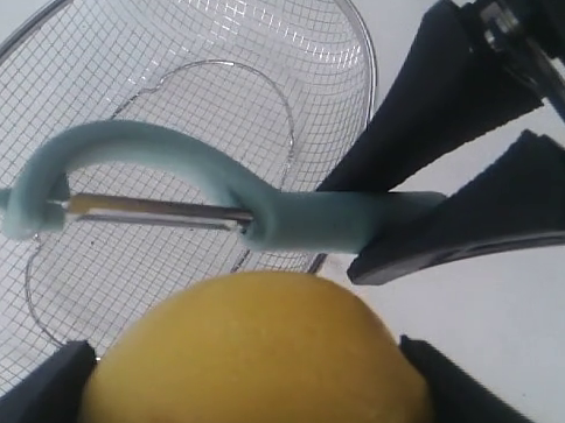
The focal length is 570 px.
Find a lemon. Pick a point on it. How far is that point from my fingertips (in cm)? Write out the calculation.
Where the fingertips would meet: pixel (246, 381), depth ~ 12.0 cm
Lemon: pixel (259, 406), depth ~ 8.2 cm
Forward = object depth - fingertip depth = 8.2 - 12.0 = -3.8 cm
Right of the fingertips ~ 0.1 cm
Down from the fingertips ~ -0.6 cm
Distance = sqrt(forward**2 + right**2 + down**2) = sqrt((-3.8)**2 + 0.1**2 + (-0.6)**2) = 3.8 cm
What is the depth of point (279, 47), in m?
0.36
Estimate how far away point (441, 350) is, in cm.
31.9
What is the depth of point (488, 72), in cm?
15.2
